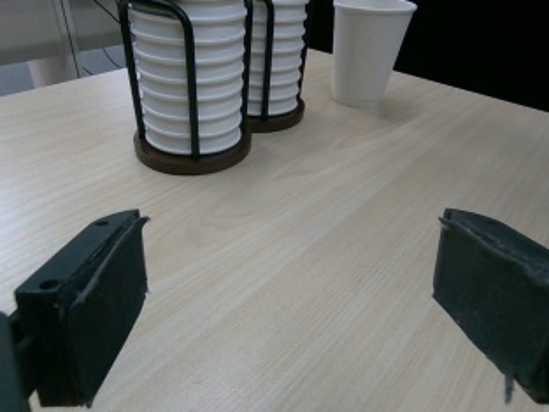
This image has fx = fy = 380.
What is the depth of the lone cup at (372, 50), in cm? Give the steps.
Actual span: about 6.6 cm
Opposite edges: (334, 50), (399, 51)
Span in pixels = sqrt((399 - 334)^2 + (51 - 50)^2) = 65 px
Depth = focal length * actual span / span in pixels = 380 * 6.6 / 65 = 38.6 cm
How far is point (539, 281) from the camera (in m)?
0.068
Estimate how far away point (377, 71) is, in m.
0.388
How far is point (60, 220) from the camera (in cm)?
25.1
